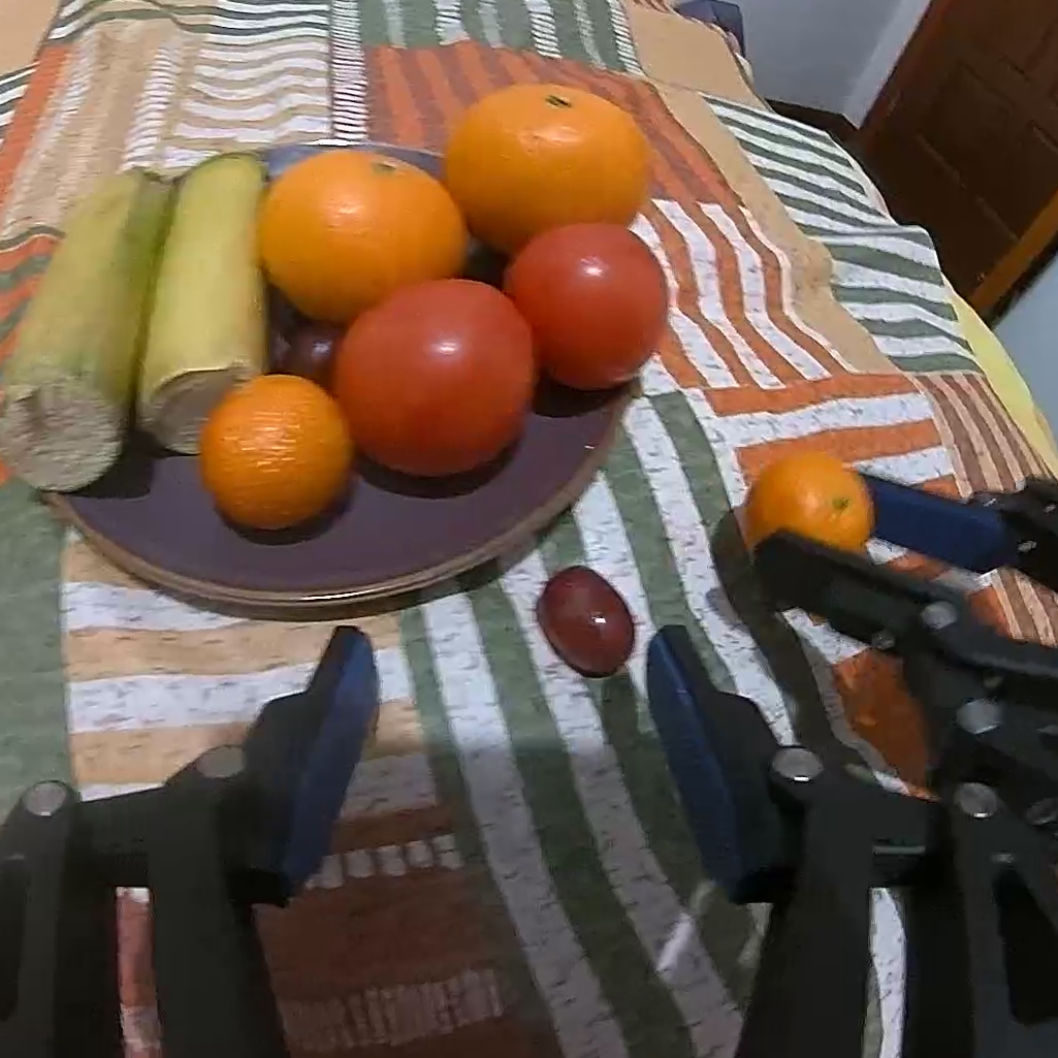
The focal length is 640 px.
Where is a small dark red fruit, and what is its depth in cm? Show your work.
Pixel: (583, 616)
Opposite edges: (547, 582), (625, 660)
Apparent span = √((625 - 547)² + (660 - 582)²) = 110 px
Actual span ≈ 2.7 cm
Depth = focal length × actual span / apparent span = 640 × 2.7 / 110 = 15.7 cm
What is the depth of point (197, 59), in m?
0.26
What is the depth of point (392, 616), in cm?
14.6
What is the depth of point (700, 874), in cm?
11.7
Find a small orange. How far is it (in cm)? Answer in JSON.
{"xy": [280, 440], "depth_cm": 13.2}
